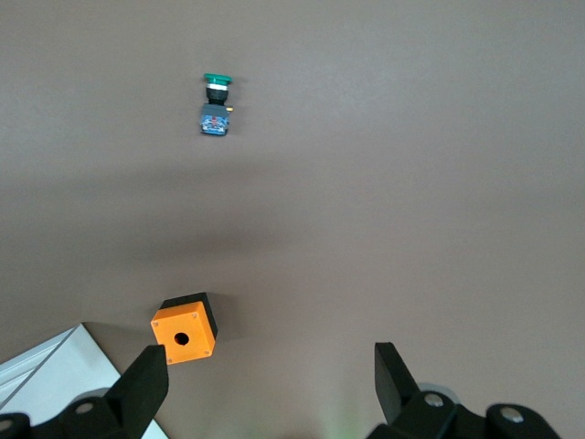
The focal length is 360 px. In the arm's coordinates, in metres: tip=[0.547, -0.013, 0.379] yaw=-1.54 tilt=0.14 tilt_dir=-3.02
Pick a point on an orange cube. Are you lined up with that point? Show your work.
Orange cube: at (184, 328)
Where the gripper would land: (281, 196)
Error right in the picture: about -0.146 m
Error up in the picture: about -0.183 m
Picture right, in the arm's axes = (cos(yaw), sin(yaw)) = (cos(-1.54), sin(-1.54)) = (0.031, -1.000)
Picture up, in the arm's axes = (-sin(yaw), cos(yaw)) = (1.000, 0.031)
Move = error right * picture right + error up * picture up = -0.146 * (0.031, -1.000) + (-0.183) * (1.000, 0.031) = (-0.188, 0.140) m
Goal = tip + move = (0.547, -0.013) + (-0.188, 0.140) = (0.359, 0.127) m
Distance to move = sqrt((-0.188)^2 + 0.140^2) = 0.234 m
Lined up (within 0.02 m)? 0.234 >= 0.02, so no
